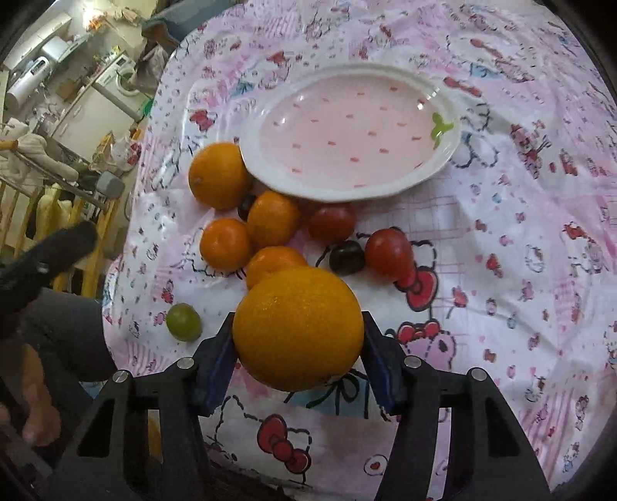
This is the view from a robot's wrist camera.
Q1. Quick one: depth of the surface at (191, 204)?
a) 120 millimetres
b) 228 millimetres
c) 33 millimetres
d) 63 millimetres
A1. b

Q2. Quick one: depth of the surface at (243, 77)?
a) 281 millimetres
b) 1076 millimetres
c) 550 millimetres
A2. a

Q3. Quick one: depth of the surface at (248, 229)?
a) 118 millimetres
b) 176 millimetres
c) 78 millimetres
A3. b

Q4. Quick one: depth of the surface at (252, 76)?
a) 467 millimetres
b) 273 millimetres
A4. b

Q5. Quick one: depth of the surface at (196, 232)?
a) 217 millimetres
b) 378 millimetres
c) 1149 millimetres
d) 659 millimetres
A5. a

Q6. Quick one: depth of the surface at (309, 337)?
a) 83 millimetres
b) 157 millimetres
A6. a

